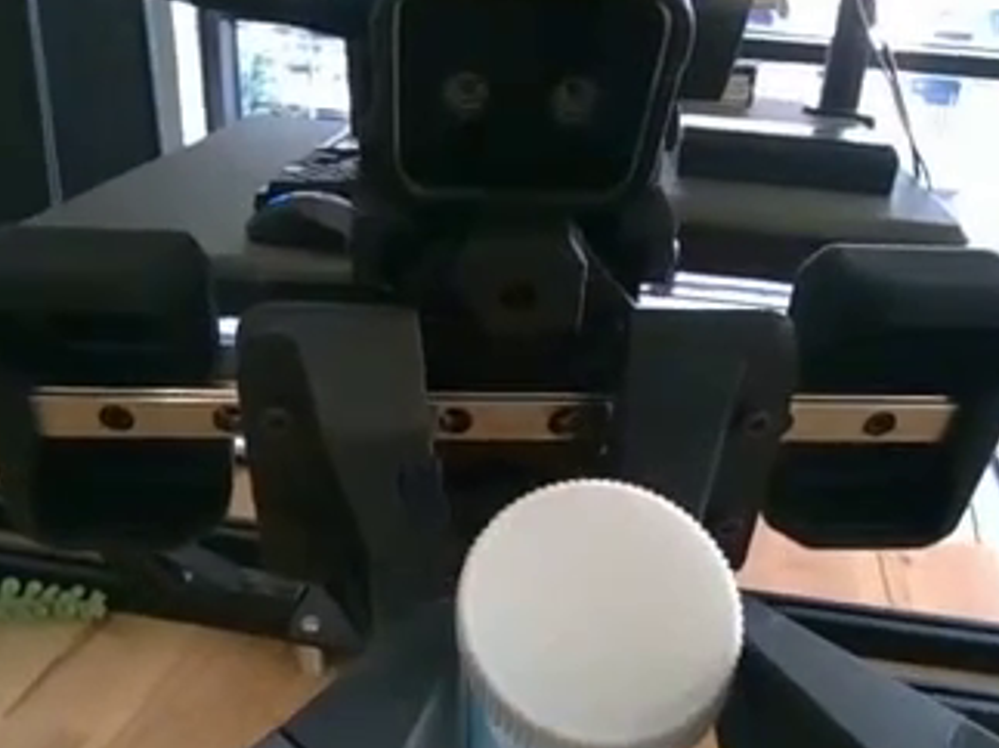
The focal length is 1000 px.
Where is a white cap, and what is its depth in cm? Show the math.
Location: (595, 604)
Edge pixels: (459, 622), (740, 622)
Size in pixels = 740 − 459 = 281 px
Physical size ≈ 2.6 cm
Distance from the camera = focal length × physical size ÷ size in pixels = 1000 × 2.6 ÷ 281 = 9.3 cm
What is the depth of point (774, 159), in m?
0.812
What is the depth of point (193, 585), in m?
0.497
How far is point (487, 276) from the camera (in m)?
0.169
